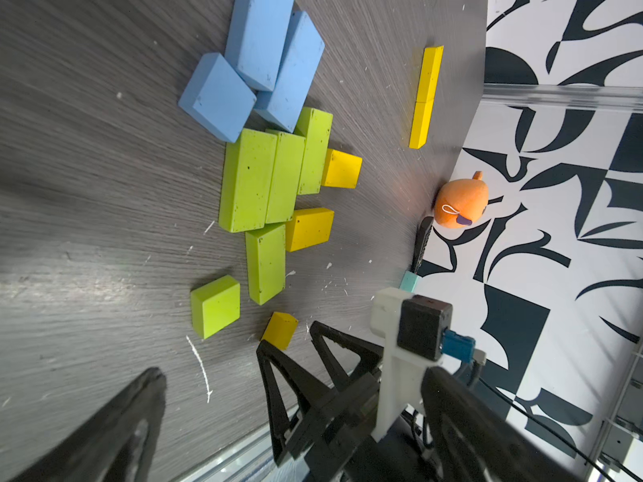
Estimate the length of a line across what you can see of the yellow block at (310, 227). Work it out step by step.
Actual size ≈ 3.3 cm
Opposite edges: (310, 208), (310, 246)
Apparent size = 246 − 208 = 38 px
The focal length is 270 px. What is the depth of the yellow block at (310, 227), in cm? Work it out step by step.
Distance = focal length × actual size ÷ apparent size = 270 × 3.3 ÷ 38 = 23.4 cm
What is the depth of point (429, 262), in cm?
78.9
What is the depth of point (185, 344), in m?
0.189
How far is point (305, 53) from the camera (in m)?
0.174
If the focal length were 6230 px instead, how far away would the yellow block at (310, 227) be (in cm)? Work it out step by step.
Distance = focal length × actual size ÷ apparent size = 6230 × 3.3 ÷ 38 = 541.0 cm
